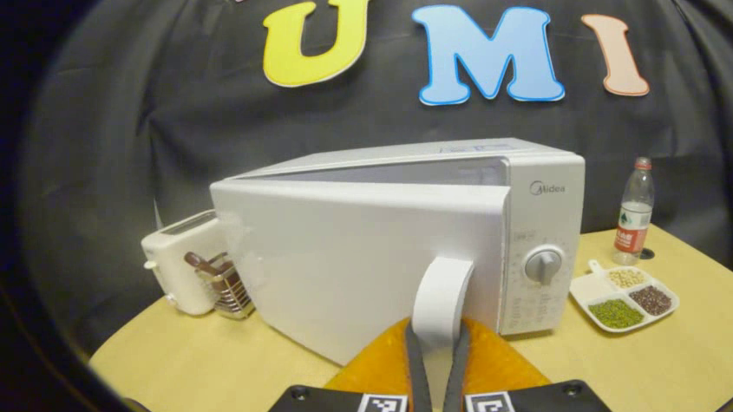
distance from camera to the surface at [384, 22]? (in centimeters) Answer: 55.4 cm
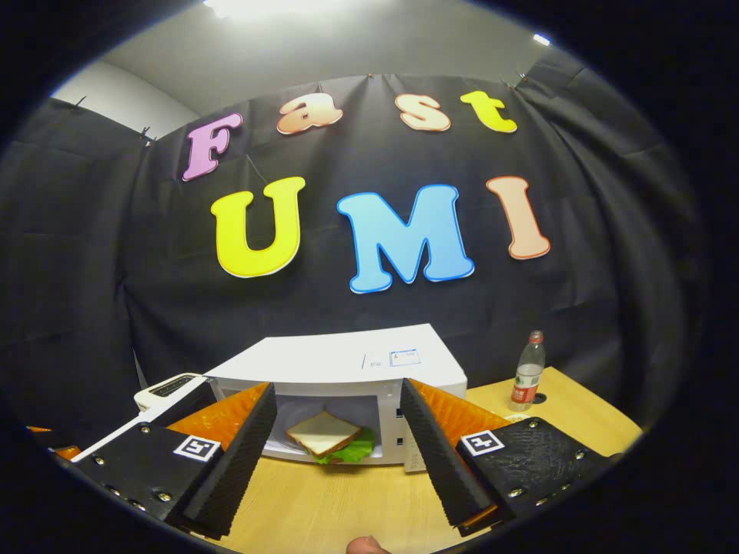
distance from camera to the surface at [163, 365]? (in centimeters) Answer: 61.6 cm
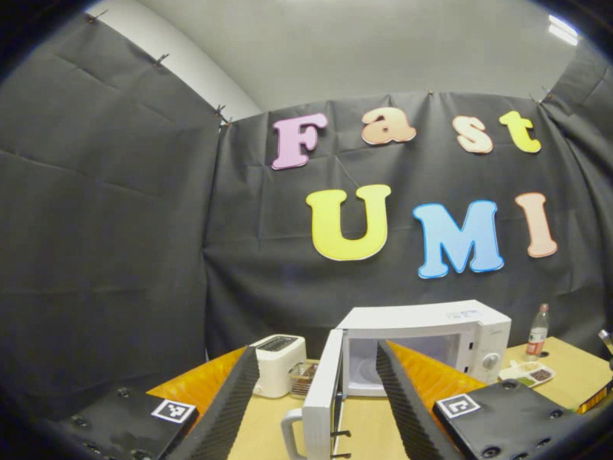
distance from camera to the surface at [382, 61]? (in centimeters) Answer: 182.1 cm
